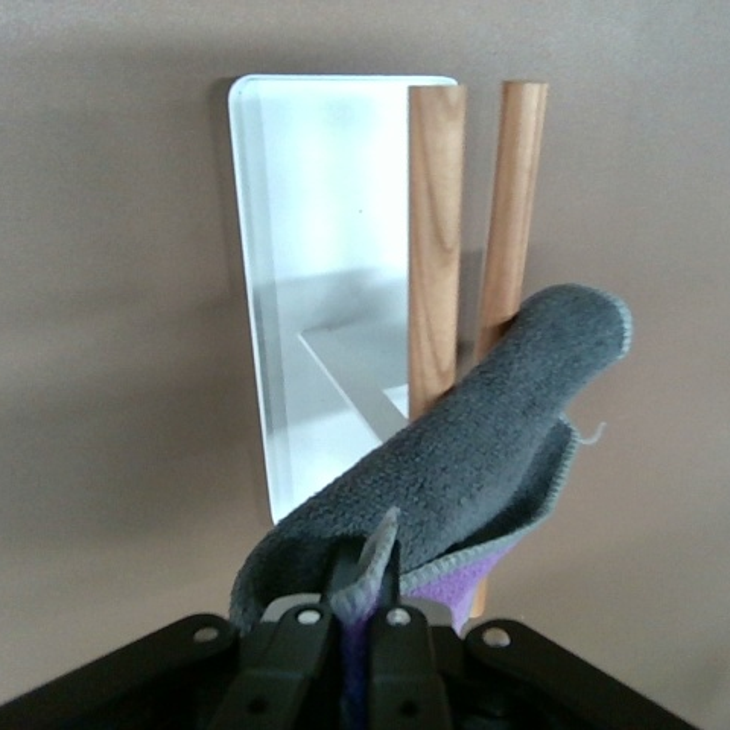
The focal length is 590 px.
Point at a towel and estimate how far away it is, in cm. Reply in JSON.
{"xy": [461, 457], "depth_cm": 17.5}
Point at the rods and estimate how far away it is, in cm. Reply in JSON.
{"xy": [437, 213], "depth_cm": 16.2}
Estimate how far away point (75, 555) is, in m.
0.30
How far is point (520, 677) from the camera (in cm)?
10.0
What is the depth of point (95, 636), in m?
0.33
